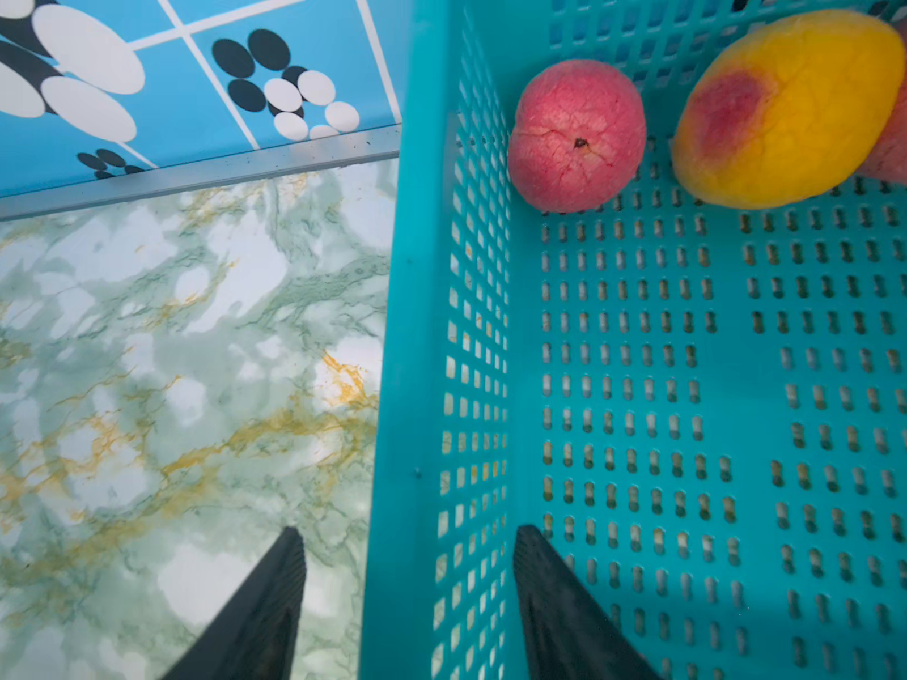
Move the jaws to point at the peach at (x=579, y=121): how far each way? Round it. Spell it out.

right by seven centimetres; up by nine centimetres

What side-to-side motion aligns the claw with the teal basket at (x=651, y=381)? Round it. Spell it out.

right by twelve centimetres

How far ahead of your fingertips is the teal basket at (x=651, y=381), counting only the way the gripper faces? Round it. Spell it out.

nine centimetres

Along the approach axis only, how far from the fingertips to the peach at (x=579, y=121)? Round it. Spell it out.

twelve centimetres

